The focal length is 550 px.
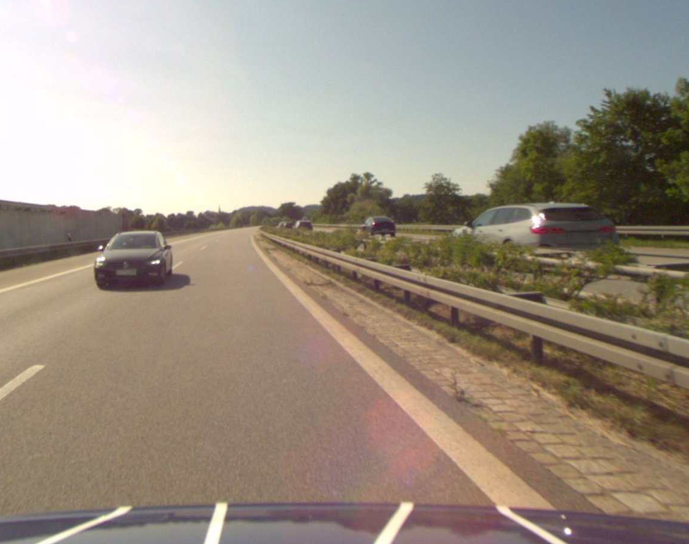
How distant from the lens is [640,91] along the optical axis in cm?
4935

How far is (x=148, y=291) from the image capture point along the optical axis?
1327 cm

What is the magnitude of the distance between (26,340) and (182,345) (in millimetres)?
2475

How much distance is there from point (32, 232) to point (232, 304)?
22513 mm

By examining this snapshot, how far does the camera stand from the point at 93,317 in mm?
9549

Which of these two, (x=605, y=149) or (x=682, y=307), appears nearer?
(x=682, y=307)

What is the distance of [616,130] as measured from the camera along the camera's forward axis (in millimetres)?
50486

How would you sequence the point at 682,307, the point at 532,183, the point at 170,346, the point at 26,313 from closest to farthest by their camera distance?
the point at 170,346
the point at 682,307
the point at 26,313
the point at 532,183

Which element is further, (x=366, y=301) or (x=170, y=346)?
(x=366, y=301)

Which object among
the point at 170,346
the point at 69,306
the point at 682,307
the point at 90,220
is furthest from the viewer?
the point at 90,220

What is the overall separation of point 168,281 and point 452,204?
63691 mm

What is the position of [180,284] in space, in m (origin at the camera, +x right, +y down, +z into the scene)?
(-4.74, 0.38, 14.84)

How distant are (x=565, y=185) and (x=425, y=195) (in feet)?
80.9

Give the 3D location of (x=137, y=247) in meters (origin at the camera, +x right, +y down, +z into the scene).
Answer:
(-6.61, -0.72, 16.25)

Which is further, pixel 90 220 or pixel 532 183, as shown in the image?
pixel 532 183

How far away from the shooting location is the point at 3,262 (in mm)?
20979

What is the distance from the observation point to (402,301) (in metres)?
10.6

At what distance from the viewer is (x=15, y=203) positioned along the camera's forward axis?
25088 millimetres

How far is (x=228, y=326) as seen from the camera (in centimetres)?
880

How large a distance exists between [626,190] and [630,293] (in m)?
46.8

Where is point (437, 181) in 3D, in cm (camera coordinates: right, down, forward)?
(1082, -1185, 7471)

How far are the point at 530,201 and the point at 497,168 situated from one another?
8.32 metres

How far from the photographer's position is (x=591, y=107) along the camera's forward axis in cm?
5316
